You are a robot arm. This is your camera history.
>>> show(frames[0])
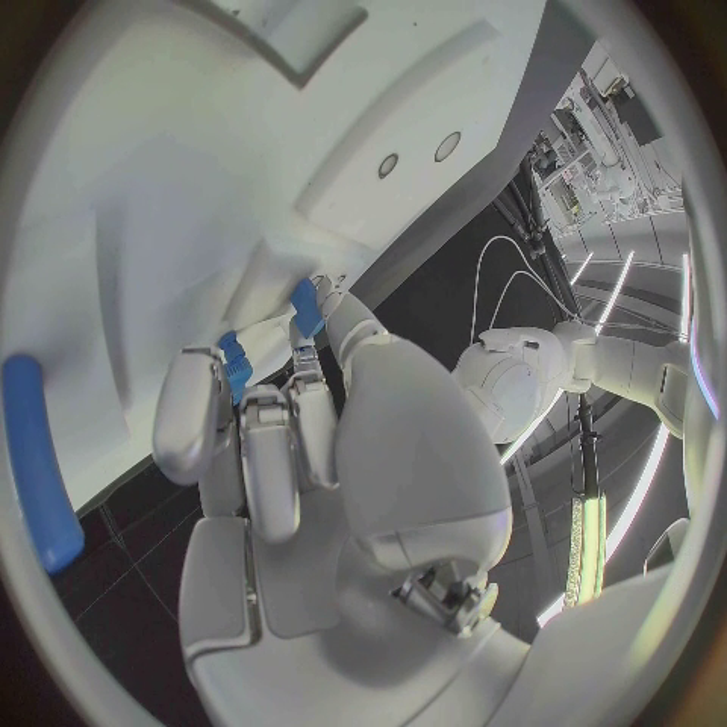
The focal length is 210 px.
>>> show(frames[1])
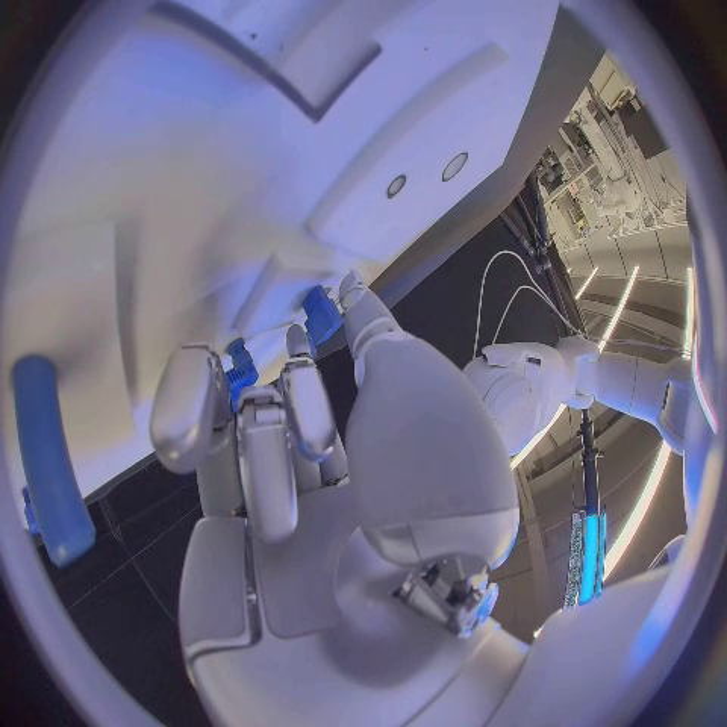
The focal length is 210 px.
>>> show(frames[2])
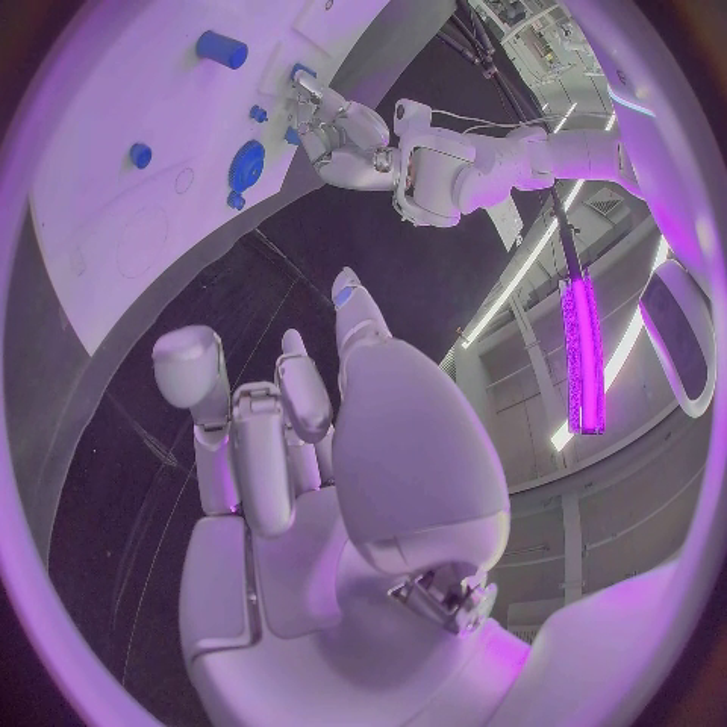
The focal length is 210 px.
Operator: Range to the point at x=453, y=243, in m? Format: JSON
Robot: {"estimate_m": 1.014}
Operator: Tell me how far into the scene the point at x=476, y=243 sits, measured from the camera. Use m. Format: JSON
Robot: {"estimate_m": 1.014}
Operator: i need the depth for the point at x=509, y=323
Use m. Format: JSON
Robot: {"estimate_m": 2.685}
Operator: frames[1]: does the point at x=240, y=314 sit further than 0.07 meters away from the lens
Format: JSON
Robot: {"estimate": true}
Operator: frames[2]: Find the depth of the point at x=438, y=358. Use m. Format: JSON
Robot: {"estimate_m": 1.258}
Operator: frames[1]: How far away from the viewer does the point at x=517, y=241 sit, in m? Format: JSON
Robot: {"estimate_m": 0.499}
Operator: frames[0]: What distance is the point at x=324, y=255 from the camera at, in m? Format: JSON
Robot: {"estimate_m": 0.125}
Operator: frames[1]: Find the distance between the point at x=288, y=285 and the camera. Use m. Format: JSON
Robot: {"estimate_m": 0.108}
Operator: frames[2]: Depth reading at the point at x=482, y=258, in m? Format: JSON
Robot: {"estimate_m": 1.049}
